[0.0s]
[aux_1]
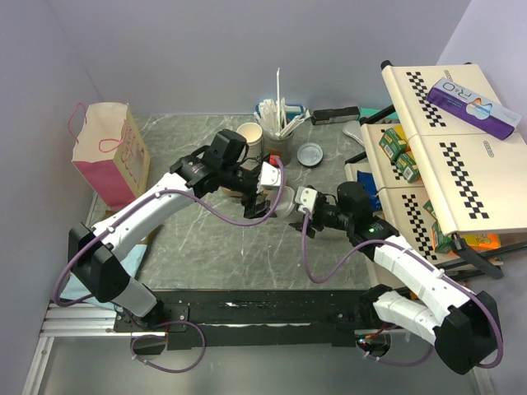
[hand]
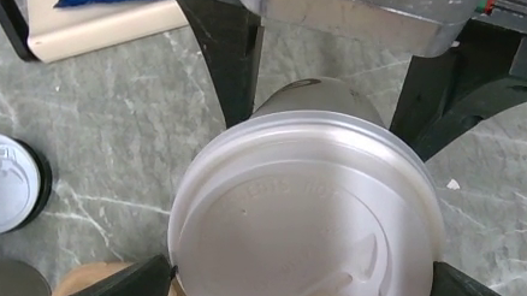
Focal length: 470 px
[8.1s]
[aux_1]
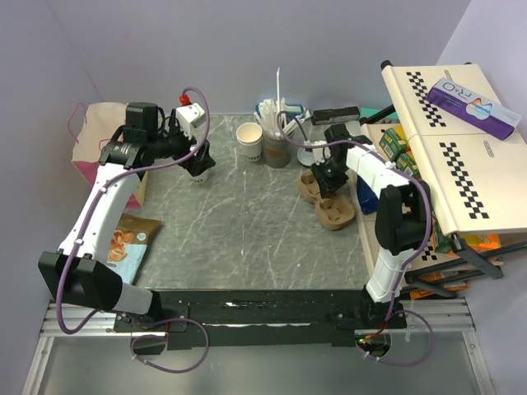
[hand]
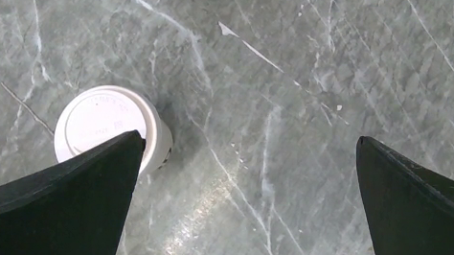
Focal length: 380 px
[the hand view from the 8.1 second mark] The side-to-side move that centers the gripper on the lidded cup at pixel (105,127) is 5.0in to the left.
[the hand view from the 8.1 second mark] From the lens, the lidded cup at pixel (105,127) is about 12.3in away.
